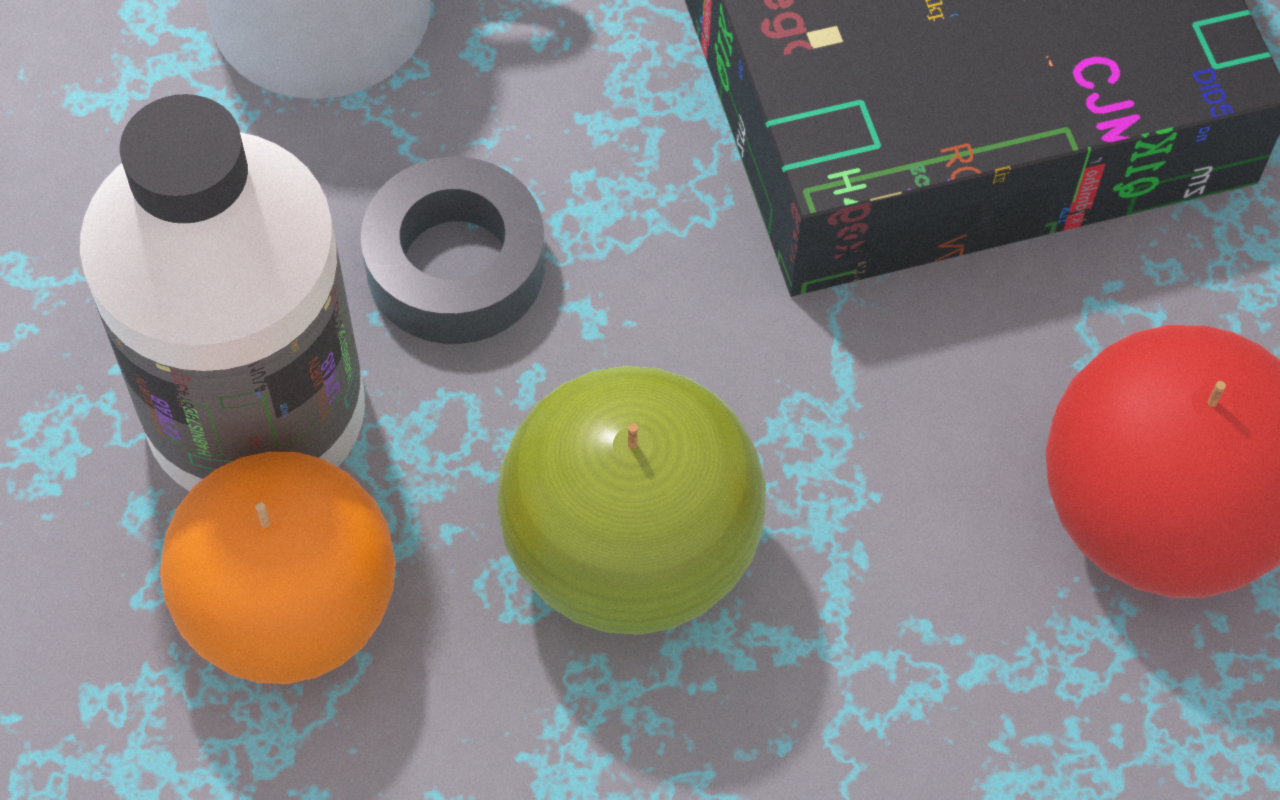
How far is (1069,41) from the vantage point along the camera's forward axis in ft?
2.419

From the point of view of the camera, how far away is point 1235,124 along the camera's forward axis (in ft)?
2.398

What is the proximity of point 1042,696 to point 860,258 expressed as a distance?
144 millimetres

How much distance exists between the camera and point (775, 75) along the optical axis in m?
0.730

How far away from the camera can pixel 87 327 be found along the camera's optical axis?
0.742 meters

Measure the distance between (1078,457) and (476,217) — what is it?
8.09 inches

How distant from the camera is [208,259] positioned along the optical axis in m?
0.617

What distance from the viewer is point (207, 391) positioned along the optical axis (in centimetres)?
65.0

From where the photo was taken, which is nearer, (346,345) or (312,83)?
(346,345)

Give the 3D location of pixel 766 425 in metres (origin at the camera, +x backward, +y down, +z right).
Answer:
(-0.729, 0.008, 0.038)

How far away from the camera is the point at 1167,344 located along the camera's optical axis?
66.8 cm

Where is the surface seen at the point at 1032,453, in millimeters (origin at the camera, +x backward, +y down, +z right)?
(-726, 16, 117)

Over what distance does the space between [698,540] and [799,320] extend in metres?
0.120

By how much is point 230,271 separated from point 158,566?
0.403 feet

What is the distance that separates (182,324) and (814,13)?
22.8 cm

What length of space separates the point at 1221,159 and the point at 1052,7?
0.229ft

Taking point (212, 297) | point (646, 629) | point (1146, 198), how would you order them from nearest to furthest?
point (212, 297), point (646, 629), point (1146, 198)

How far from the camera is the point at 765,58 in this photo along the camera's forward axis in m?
0.733

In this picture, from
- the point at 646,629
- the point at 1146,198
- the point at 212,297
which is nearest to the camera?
the point at 212,297

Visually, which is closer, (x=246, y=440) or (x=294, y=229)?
(x=294, y=229)

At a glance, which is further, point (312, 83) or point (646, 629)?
point (312, 83)

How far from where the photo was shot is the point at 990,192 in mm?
726

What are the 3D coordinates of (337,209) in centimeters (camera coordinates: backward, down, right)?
(-76.2, -5.9, -9.4)
